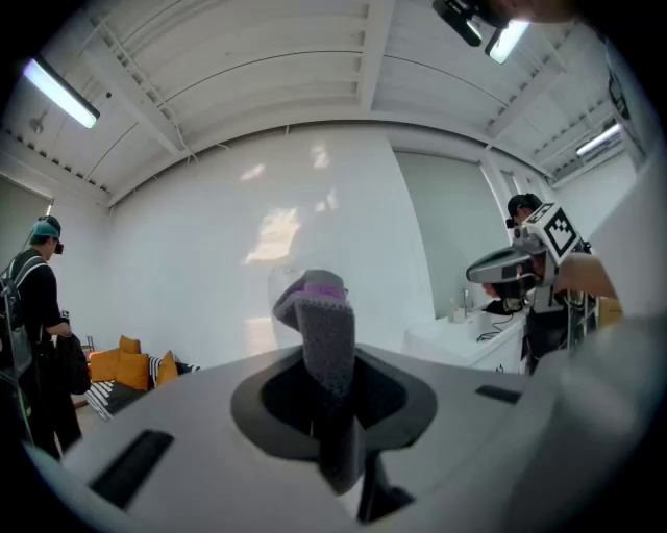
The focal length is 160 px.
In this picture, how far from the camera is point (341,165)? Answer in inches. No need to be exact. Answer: approx. 47in
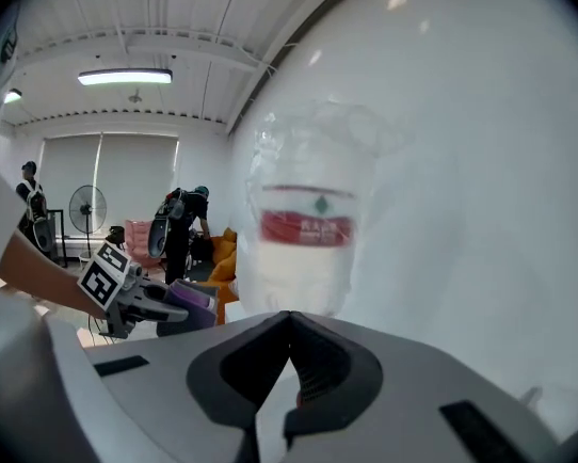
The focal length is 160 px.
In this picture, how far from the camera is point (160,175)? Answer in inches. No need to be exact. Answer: approx. 102in
